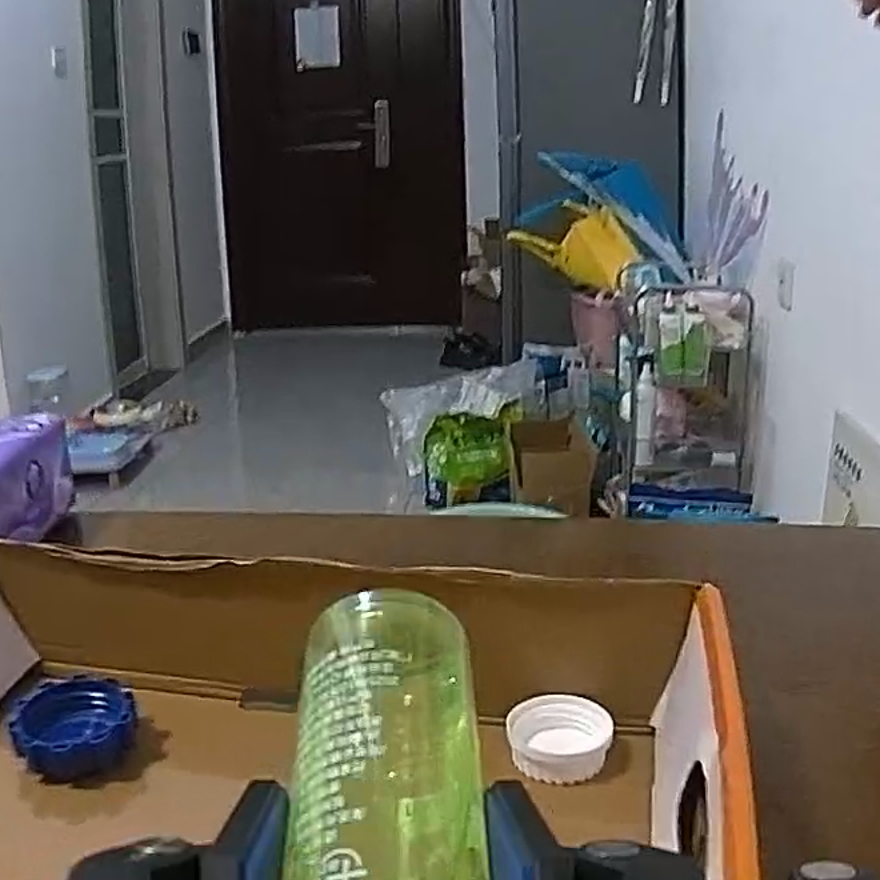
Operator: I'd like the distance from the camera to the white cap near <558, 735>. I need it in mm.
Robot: About 376mm.
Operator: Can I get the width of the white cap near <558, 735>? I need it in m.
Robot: 0.042m, roughly.
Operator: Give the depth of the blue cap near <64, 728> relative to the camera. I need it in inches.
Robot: Depth: 15.3in.
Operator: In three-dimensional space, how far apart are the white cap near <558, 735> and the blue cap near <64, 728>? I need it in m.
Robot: The distance is about 0.198m.
